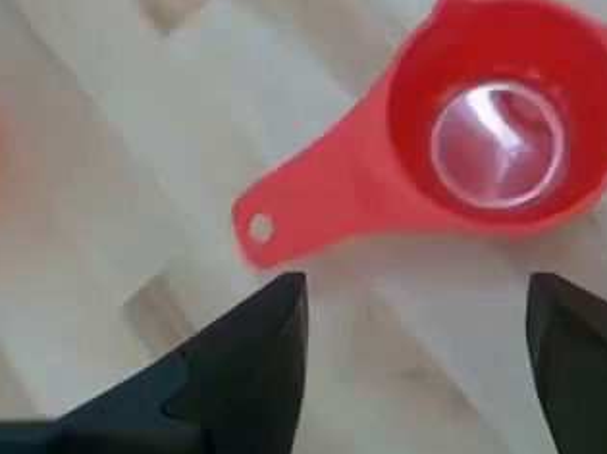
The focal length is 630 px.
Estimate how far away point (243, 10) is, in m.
0.27
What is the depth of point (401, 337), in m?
0.24
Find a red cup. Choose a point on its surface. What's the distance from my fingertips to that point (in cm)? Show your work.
Where the fingertips would meet: at (423, 303), depth ≈ 10.9 cm
Red cup: at (509, 133), depth ≈ 24.0 cm
Ahead = object depth − fingertip depth = 24.0 − 10.9 = 13.1 cm
Right of the fingertips ≈ 4.6 cm
Down from the fingertips ≈ -4.3 cm
Total distance = √(ahead² + right² + down²) = √(13.1² + 4.6² + (-4.3)²) = 14.5 cm
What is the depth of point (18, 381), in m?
0.26
